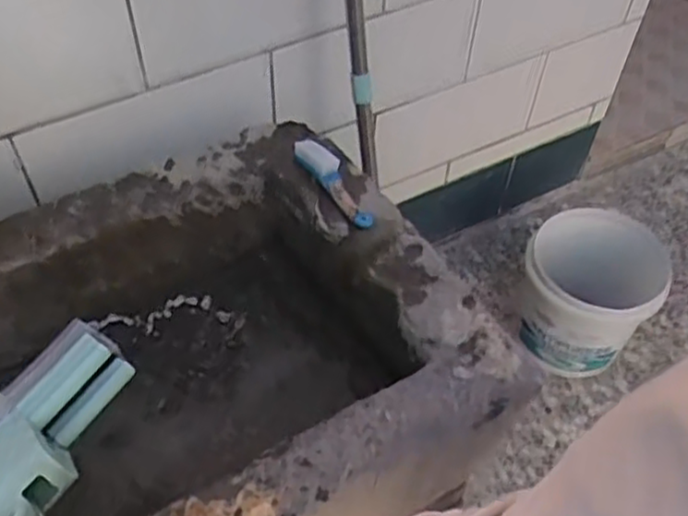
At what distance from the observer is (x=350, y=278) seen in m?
0.871

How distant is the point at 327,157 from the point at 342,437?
1.158 ft

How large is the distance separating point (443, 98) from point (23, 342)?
809 millimetres

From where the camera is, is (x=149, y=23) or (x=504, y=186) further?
(x=504, y=186)

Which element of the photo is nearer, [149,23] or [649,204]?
[149,23]

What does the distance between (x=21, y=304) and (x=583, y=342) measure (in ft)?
3.369

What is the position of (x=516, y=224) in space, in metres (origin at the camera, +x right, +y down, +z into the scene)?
(0.402, -0.077, 1.724)

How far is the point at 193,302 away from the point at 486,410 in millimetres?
331

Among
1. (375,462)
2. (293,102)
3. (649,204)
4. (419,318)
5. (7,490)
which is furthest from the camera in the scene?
(649,204)

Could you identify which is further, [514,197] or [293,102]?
[514,197]

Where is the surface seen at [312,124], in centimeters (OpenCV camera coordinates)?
(-5.0, -20.9, 114.8)

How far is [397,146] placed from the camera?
1.381m

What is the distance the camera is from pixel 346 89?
3.576 ft

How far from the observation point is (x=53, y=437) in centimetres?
62.9

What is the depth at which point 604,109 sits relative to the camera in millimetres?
1721

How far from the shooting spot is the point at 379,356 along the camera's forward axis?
35.40 inches

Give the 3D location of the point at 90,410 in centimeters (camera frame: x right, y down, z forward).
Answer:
(-22.8, 13.7, 64.1)

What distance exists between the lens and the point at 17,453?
576mm

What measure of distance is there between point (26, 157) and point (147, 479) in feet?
1.570

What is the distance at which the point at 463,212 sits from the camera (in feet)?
5.434

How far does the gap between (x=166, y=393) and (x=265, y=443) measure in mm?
146

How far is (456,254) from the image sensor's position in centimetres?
167.7

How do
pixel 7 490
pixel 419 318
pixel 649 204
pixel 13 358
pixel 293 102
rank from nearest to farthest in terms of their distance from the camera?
1. pixel 7 490
2. pixel 419 318
3. pixel 13 358
4. pixel 293 102
5. pixel 649 204
